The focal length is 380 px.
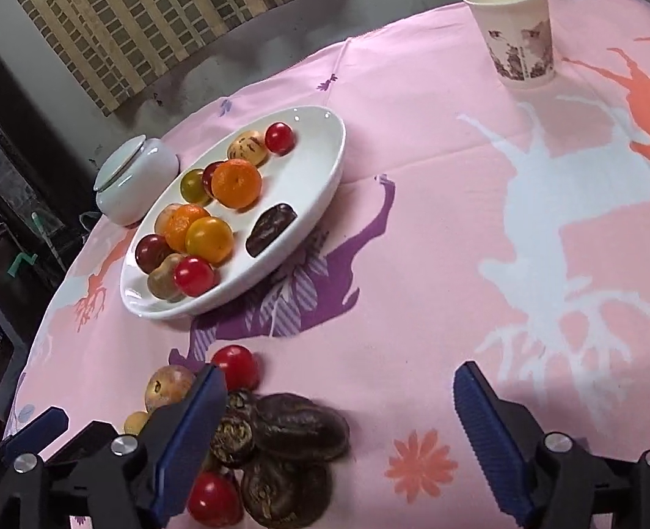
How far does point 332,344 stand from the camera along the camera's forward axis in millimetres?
208

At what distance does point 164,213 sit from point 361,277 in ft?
0.727

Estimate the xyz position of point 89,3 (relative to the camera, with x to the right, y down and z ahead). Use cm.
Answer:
(-69.3, -75.4, 73.0)

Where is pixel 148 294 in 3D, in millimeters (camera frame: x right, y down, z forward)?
(-163, 27, 319)

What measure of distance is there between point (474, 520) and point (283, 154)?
1.142ft

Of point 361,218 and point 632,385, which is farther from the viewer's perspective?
point 361,218

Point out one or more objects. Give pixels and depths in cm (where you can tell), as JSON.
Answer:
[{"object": "tomato", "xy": [215, 498], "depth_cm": 15.8}, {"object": "cup", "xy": [518, 33], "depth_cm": 21.6}, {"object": "plate", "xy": [310, 183]}, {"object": "dark fruits", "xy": [301, 426], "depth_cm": 14.8}, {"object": "jar", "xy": [136, 177], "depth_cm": 45.2}]

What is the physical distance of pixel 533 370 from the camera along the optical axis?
0.142 metres

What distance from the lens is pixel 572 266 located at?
0.517 ft

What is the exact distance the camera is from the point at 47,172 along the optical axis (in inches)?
45.32

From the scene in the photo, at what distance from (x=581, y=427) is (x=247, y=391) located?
16.6cm

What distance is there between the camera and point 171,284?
0.922 feet

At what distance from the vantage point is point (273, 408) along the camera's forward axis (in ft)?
0.521

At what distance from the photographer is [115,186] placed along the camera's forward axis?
0.447 metres

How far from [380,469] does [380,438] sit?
0.050 ft

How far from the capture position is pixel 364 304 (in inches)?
8.42

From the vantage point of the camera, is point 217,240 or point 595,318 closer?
point 595,318

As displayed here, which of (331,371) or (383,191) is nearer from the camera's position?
(331,371)
